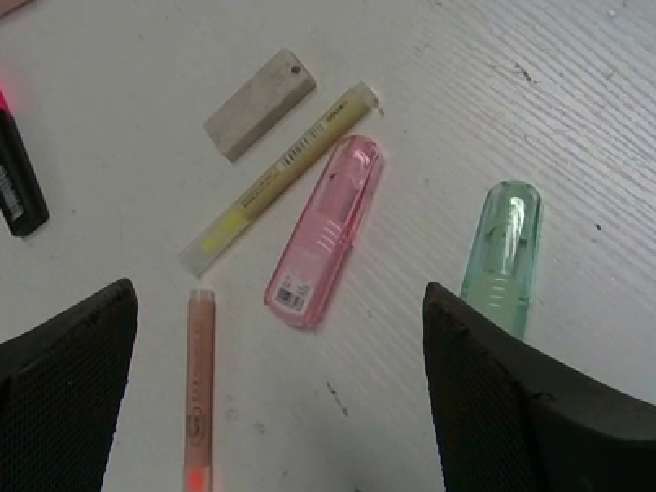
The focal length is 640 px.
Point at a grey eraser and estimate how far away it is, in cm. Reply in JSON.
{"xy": [280, 85], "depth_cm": 28.9}
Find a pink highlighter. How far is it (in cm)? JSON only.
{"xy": [306, 274], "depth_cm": 27.1}
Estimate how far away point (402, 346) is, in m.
0.264
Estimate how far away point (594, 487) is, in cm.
6.2
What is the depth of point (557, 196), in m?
0.245
